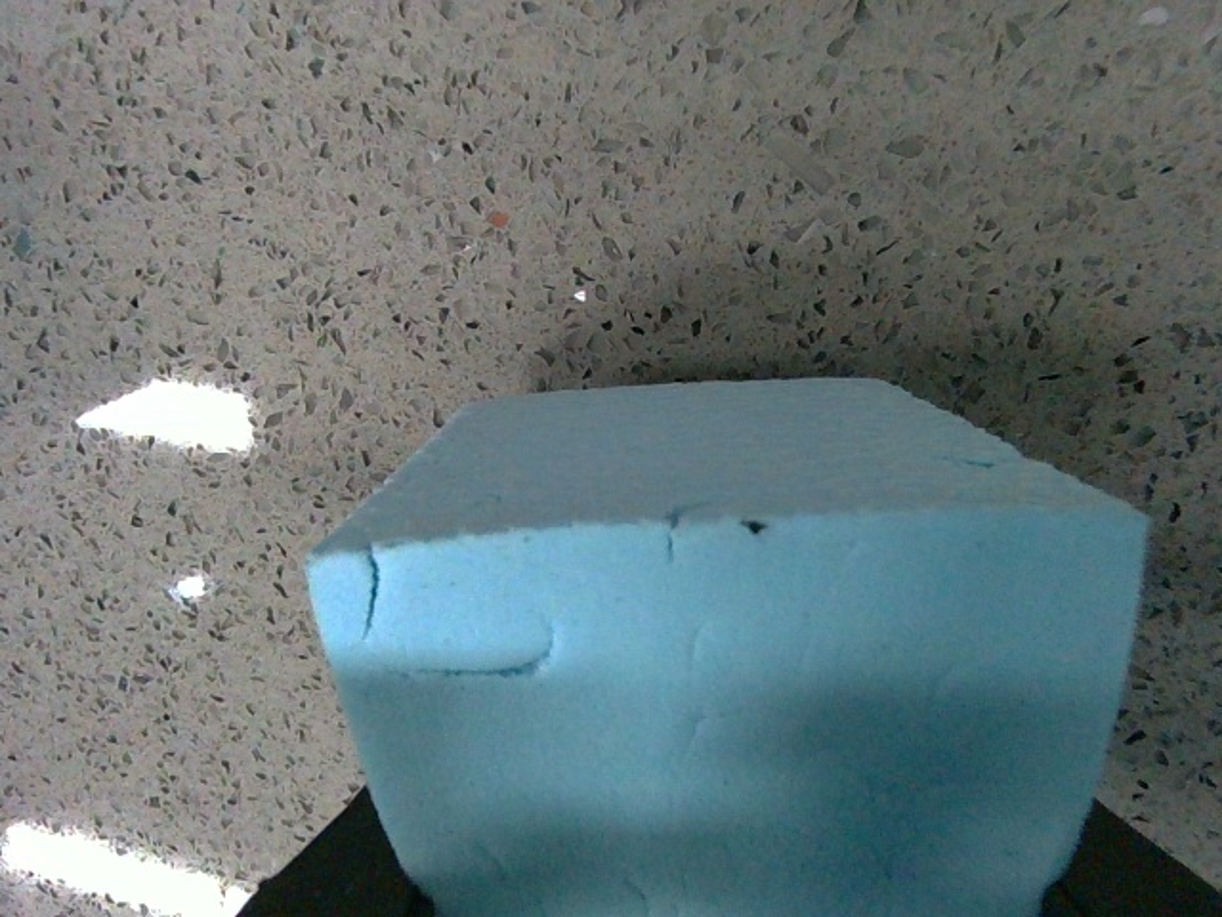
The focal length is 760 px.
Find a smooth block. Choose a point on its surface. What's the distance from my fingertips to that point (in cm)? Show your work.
Where the fingertips would meet: pixel (671, 639), depth ≈ 10.0 cm
Smooth block: pixel (711, 648), depth ≈ 5.4 cm
Forward = object depth − fingertip depth = 5.4 − 10.0 = -4.6 cm
Right of the fingertips ≈ -0.1 cm
Down from the fingertips ≈ -1.0 cm
Distance = √(forward² + right² + down²) = √((-4.6)² + (-0.1)² + (-1.0)²) = 4.7 cm
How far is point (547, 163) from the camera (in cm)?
11.0
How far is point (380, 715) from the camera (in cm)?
5.7
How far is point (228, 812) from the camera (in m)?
0.153
